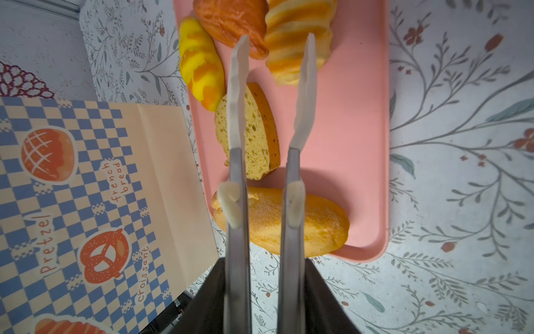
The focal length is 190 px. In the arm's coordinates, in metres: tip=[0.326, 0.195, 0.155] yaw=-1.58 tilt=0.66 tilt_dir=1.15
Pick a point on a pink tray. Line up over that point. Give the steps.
Pink tray: at (345, 153)
Where the gripper would land: (263, 269)
Error right in the picture ~ 0.007 m
Error up in the picture ~ 0.037 m
Picture right, in the arm's axes = (cos(yaw), sin(yaw)) = (cos(-1.58), sin(-1.58)) = (-0.009, -1.000)
Picture up, in the arm's axes = (-sin(yaw), cos(yaw)) = (1.000, -0.009)
Move = error right * picture right + error up * picture up = 0.007 * (-0.009, -1.000) + 0.037 * (1.000, -0.009) = (0.037, -0.007) m
Goal = tip + move = (0.326, 0.195) + (0.037, -0.007) = (0.363, 0.188) m
Length of the move = sqrt(0.037**2 + (-0.007)**2) = 0.038 m
Lined up before moving (within 0.02 m)? 0.038 >= 0.02, so no
